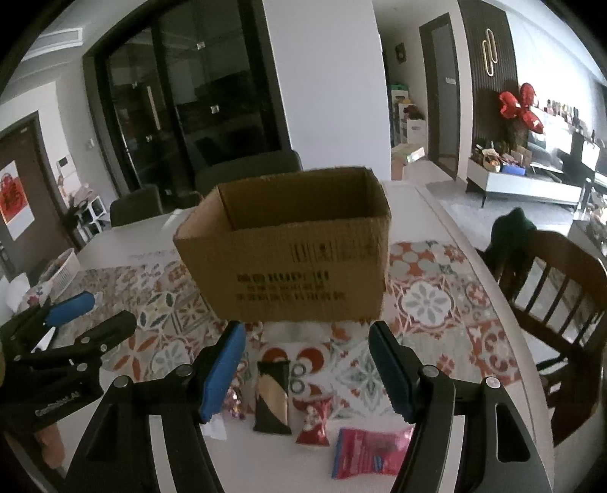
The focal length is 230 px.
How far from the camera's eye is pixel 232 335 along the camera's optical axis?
0.094 metres

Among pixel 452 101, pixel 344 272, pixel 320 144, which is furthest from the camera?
pixel 452 101

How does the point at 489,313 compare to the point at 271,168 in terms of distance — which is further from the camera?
the point at 271,168

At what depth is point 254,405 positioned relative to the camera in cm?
21.9

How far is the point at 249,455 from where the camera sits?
173 millimetres

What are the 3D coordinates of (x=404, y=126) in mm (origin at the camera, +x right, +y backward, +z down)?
(1420, -2790, -1974)

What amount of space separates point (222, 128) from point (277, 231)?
57.30 inches

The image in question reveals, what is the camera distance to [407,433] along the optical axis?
0.533 feet

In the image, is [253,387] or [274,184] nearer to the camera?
[253,387]

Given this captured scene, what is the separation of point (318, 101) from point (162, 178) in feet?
4.314

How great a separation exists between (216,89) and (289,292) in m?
1.494

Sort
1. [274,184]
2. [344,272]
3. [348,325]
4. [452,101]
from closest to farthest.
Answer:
[344,272], [348,325], [274,184], [452,101]

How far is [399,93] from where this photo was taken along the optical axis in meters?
2.827

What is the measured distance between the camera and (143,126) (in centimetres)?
123.5

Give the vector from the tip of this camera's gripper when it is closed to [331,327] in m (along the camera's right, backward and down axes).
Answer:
(0.030, -0.159, 0.048)

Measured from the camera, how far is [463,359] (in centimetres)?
21.3

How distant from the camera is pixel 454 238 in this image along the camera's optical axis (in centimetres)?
37.8

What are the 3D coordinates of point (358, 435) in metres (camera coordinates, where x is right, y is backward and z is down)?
(0.048, -0.173, 0.164)

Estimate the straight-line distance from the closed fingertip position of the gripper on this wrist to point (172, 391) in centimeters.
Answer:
8.4

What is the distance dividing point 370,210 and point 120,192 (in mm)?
2092

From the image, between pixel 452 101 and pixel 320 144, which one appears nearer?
pixel 320 144

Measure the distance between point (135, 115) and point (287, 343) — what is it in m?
1.997

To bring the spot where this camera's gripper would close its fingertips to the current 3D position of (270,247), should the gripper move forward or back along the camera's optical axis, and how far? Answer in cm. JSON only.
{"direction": "forward", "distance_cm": 8.8}

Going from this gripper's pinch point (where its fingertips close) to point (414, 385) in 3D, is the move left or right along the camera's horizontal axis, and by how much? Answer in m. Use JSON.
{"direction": "right", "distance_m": 0.035}

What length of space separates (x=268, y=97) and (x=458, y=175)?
7.189ft

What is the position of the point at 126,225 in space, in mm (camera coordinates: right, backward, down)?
(-775, -772, -155)

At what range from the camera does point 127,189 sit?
151.2 centimetres
